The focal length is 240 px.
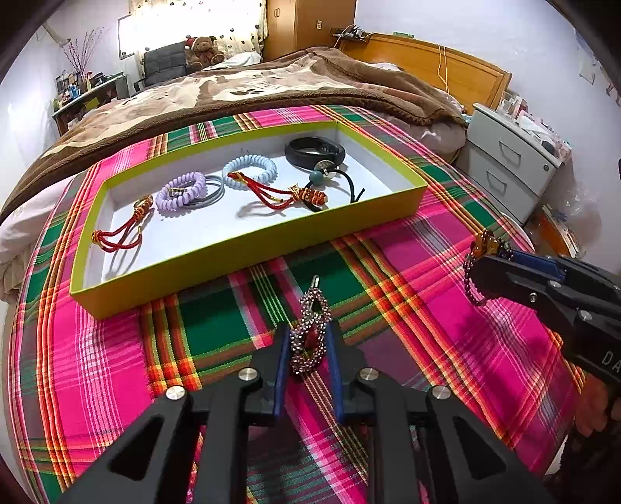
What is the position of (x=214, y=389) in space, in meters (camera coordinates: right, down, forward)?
(-0.032, 0.042, 0.070)

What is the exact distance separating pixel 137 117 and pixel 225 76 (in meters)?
0.84

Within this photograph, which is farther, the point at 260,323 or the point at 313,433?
the point at 260,323

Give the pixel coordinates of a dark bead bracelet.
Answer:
(467, 279)

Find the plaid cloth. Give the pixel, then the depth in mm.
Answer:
(427, 291), 150 mm

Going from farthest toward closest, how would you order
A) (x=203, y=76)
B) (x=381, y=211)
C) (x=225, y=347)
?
(x=203, y=76) > (x=381, y=211) > (x=225, y=347)

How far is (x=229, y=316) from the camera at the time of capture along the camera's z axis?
132 mm

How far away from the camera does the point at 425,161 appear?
0.27 m

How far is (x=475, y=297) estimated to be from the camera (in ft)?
0.36

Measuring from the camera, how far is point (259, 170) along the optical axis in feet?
0.73

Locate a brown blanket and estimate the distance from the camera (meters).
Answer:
(272, 85), 0.788 meters

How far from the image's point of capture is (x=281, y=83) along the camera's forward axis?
2.711ft

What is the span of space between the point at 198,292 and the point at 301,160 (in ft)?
0.52

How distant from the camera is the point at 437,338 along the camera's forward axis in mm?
129

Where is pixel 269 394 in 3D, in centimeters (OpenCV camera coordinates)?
(-1.2, 4.2, 7.0)

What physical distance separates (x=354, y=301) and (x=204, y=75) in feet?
5.76

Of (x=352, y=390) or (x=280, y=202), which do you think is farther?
(x=280, y=202)

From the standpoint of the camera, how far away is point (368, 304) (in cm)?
14.3

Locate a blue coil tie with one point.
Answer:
[250,171]

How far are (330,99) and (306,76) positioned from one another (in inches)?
31.84

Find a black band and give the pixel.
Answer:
[314, 151]

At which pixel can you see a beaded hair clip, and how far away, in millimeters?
[311, 330], 121 millimeters

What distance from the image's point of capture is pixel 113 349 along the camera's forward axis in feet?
0.35
